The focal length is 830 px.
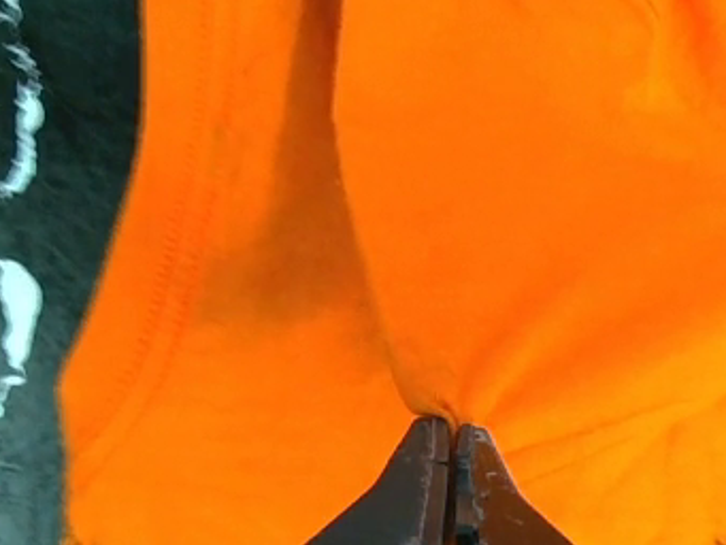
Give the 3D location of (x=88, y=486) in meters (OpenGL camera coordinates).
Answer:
(-0.070, -0.055, -0.217)

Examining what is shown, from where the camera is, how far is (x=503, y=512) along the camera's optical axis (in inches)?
3.81

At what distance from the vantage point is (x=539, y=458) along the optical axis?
9.22 inches

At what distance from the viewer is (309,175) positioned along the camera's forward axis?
0.743ft

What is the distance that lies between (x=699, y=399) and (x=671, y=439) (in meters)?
0.018

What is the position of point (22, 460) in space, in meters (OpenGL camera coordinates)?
(-0.086, -0.048, -0.218)

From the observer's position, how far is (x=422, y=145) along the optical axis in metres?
0.216

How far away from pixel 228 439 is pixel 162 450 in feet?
0.056

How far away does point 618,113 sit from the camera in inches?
9.35

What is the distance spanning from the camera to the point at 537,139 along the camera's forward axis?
0.227 meters

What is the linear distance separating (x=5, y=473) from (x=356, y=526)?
154 mm

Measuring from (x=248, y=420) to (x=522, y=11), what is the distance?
0.132m

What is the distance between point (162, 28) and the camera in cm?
21.3

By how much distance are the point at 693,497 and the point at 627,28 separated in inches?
5.99

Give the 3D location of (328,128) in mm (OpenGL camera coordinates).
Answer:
(-8, 38, -226)

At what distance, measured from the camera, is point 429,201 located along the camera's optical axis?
0.215m

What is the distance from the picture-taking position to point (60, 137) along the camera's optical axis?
0.217m

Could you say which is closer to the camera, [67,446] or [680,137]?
[67,446]

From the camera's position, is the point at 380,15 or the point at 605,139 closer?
the point at 380,15

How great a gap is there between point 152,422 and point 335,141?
0.088m
